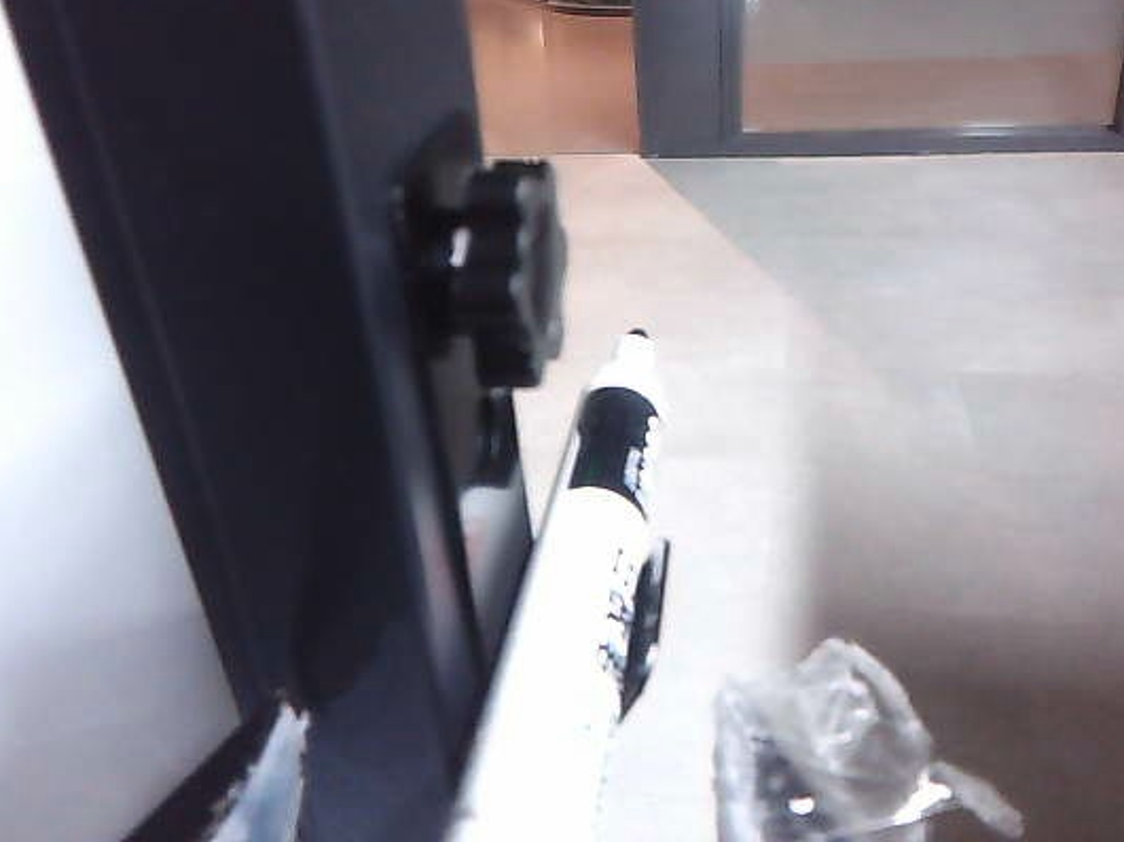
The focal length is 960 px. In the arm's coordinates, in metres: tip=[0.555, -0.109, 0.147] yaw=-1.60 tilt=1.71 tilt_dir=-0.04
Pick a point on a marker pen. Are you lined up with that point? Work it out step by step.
Marker pen: pixel (595, 557)
Going straight down, the gripper lands at: (517, 737)
Error right in the image: about 0.007 m
Error up in the image: about 0.024 m
Image right, in the arm's axes = (cos(yaw), sin(yaw)) = (cos(-1.60), sin(-1.60)) = (-0.029, -1.000)
Image up, in the arm's axes = (-sin(yaw), cos(yaw)) = (1.000, -0.029)
Move = error right * image right + error up * image up = 0.007 * (-0.029, -1.000) + 0.024 * (1.000, -0.029) = (0.024, -0.008) m
Goal = tip + move = (0.555, -0.109) + (0.024, -0.008) = (0.579, -0.117) m
Distance to move = sqrt(0.024^2 + (-0.008)^2) = 0.025 m
Lined up (within 0.02 m)? 0.025 >= 0.02, so no
